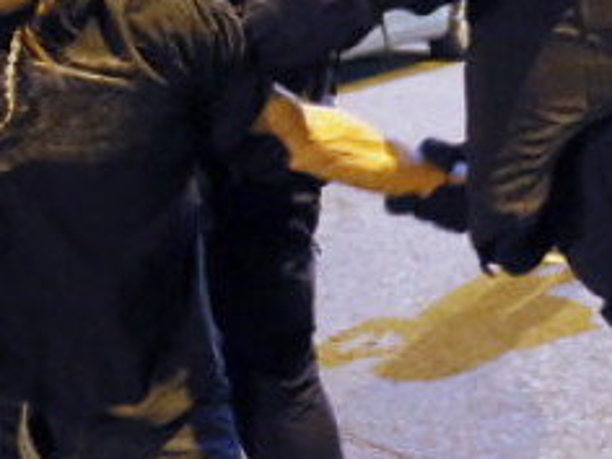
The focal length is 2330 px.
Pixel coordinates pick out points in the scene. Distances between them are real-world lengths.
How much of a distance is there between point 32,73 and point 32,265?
26 centimetres

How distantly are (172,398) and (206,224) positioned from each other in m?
1.25

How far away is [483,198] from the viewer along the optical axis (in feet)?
12.2

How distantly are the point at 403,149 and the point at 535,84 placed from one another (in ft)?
0.78

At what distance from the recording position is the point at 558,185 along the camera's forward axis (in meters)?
3.77

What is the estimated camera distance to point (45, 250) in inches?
124

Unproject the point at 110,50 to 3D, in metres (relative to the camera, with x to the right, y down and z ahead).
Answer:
(-0.27, -0.24, 3.18)

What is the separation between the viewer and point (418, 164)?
362cm

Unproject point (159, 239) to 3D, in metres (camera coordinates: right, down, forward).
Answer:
(-0.20, 0.01, 3.21)

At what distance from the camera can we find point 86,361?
3157 millimetres

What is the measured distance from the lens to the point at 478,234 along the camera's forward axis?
3744 millimetres

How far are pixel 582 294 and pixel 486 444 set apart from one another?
6.05 ft

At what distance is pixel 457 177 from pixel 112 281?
0.77 metres

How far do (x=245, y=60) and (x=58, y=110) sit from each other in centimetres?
33

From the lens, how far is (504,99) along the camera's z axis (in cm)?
370

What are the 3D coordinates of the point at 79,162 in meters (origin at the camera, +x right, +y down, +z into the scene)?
(-0.30, -0.09, 3.14)

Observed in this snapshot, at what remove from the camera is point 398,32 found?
46.8 ft

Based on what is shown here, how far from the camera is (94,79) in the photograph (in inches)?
124
